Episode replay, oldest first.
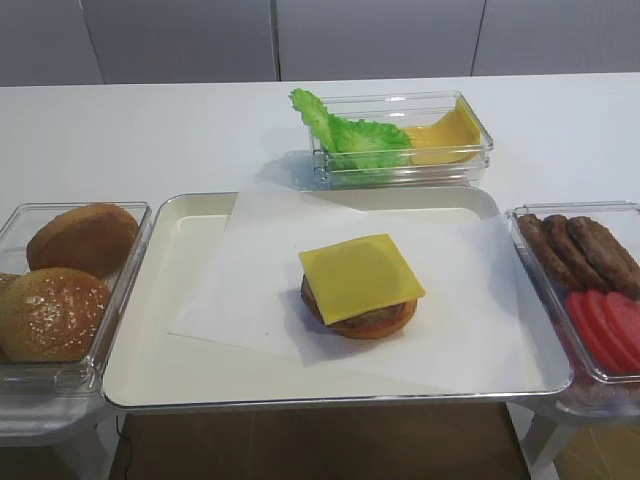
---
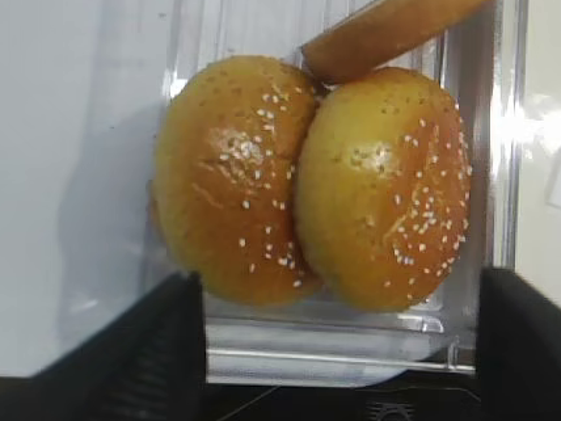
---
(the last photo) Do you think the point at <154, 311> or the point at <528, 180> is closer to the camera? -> The point at <154, 311>.
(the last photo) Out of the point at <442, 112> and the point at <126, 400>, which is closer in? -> The point at <126, 400>.
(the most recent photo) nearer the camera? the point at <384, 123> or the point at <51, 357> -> The point at <384, 123>.
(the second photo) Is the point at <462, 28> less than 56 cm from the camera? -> Yes.
